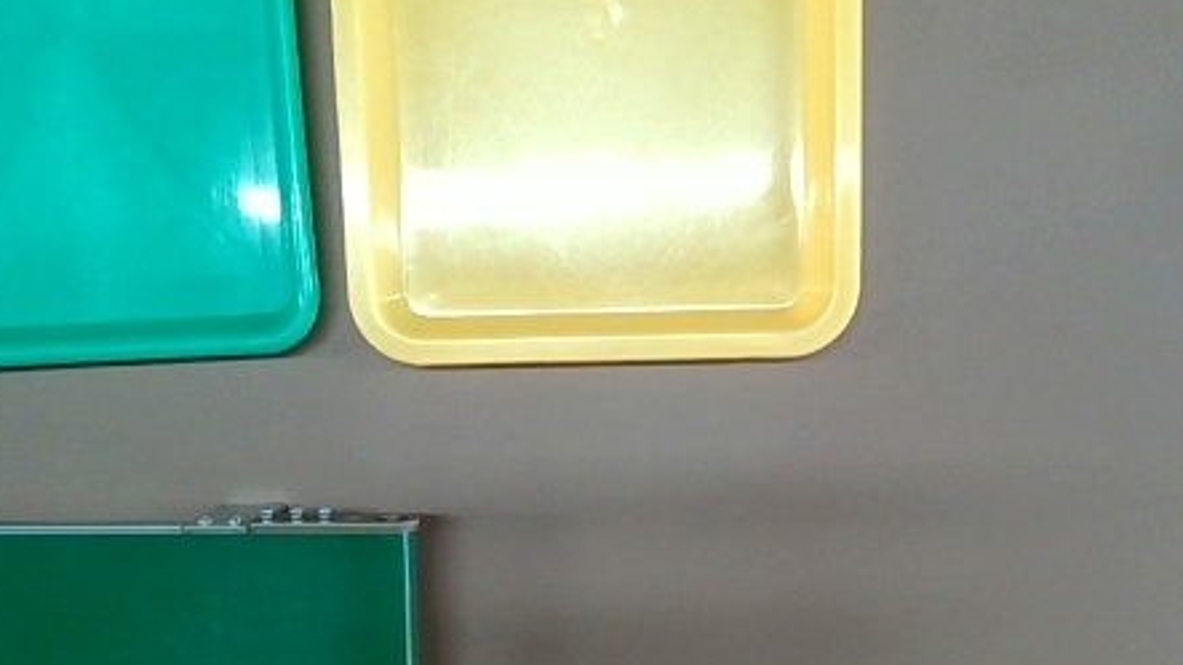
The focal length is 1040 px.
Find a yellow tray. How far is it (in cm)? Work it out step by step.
Pixel: (594, 92)
Edge pixels: (337, 94), (861, 94)
Span in the image = 861 - 337 = 524 px
True span: about 26.5 cm
Distance from the camera = focal length * true span / span in the image = 1040 * 26.5 / 524 = 52.6 cm
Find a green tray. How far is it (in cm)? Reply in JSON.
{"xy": [38, 92], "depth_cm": 54.2}
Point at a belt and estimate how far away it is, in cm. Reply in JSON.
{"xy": [86, 663], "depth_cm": 51.5}
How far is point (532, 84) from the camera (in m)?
0.54
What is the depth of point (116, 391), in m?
0.56
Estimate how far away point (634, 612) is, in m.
0.58
